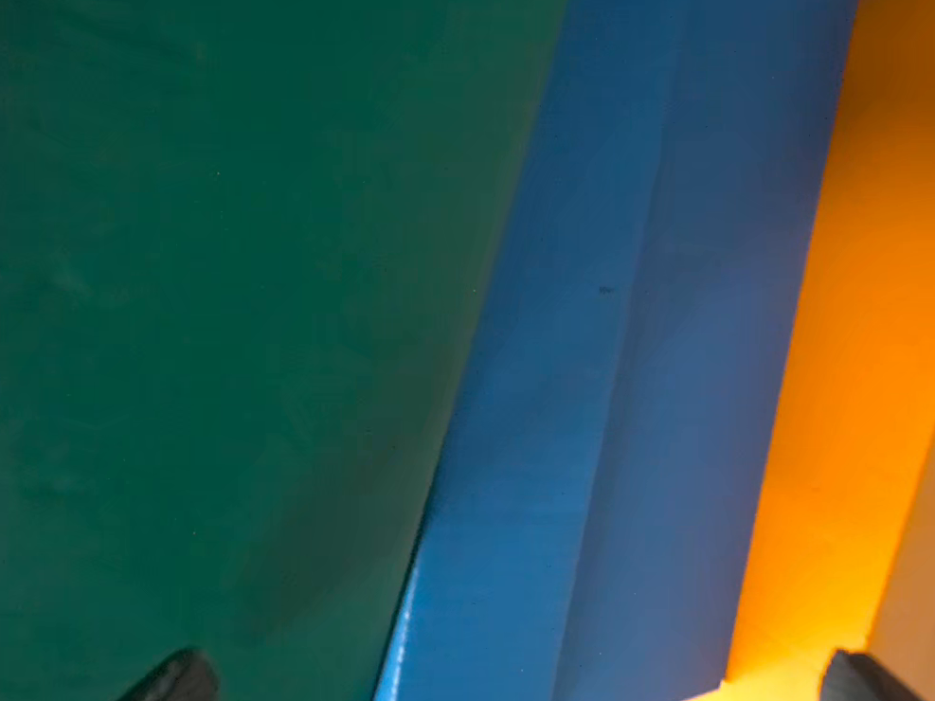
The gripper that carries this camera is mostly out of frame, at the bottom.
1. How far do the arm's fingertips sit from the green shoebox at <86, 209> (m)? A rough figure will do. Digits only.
0.09
